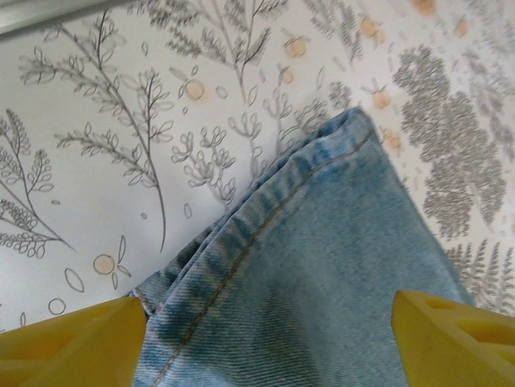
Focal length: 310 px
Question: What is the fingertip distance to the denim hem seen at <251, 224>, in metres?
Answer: 0.046

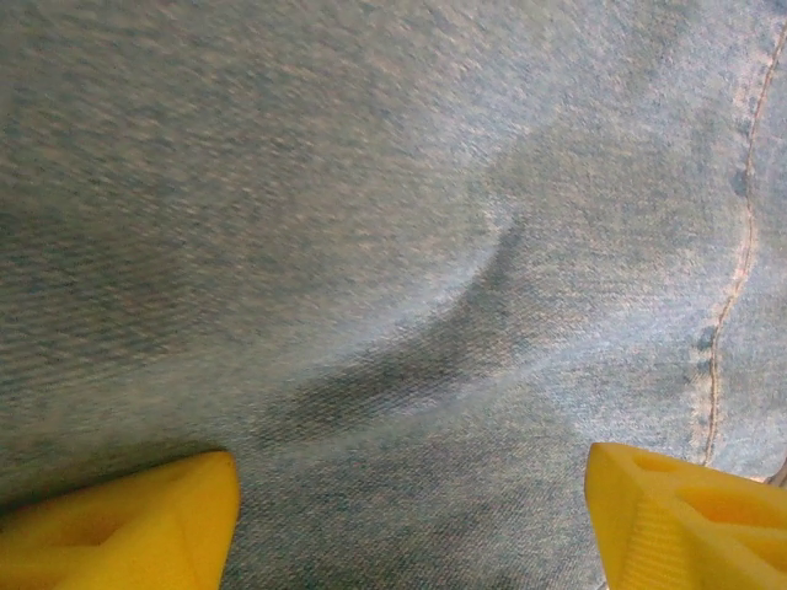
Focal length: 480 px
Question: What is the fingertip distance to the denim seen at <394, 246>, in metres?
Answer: 0.044

